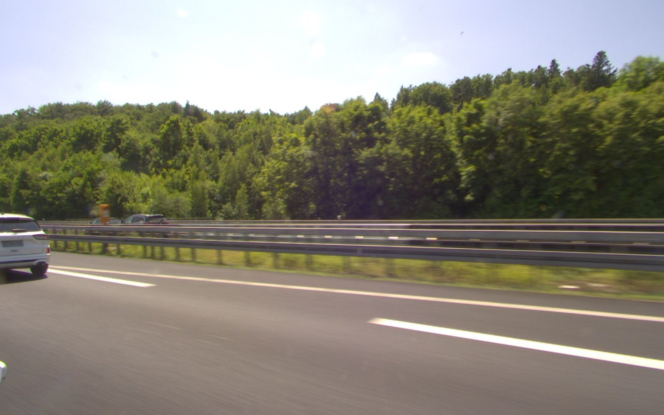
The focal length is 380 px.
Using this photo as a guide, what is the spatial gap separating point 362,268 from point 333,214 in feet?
105

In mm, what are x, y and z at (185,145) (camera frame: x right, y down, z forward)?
(-29491, -11972, 79024)

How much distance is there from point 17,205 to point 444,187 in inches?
3035

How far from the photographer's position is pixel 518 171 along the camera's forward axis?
112 ft

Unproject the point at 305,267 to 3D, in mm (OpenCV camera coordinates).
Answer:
(-796, 1769, 11877)

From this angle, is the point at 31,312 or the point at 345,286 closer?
the point at 31,312

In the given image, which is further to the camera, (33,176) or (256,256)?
(33,176)

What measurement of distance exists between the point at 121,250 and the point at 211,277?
1017 cm

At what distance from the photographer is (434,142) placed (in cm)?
3893

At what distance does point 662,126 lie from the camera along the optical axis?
29.9m

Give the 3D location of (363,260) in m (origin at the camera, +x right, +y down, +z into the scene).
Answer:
(0.98, 1.56, 11.80)

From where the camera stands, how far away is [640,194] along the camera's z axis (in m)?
29.1

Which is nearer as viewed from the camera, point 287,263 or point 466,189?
point 287,263

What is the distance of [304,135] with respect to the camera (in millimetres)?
42630

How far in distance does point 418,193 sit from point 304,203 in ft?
46.3

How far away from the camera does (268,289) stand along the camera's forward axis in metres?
8.48

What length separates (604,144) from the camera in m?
30.3

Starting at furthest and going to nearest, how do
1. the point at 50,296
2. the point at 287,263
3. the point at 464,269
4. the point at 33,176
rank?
the point at 33,176 → the point at 287,263 → the point at 464,269 → the point at 50,296

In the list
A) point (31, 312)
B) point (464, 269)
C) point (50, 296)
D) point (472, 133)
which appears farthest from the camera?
point (472, 133)

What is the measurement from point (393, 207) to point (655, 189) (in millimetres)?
21833

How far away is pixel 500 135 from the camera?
42060 millimetres

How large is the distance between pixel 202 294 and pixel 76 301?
2169 millimetres

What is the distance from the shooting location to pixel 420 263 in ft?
34.1
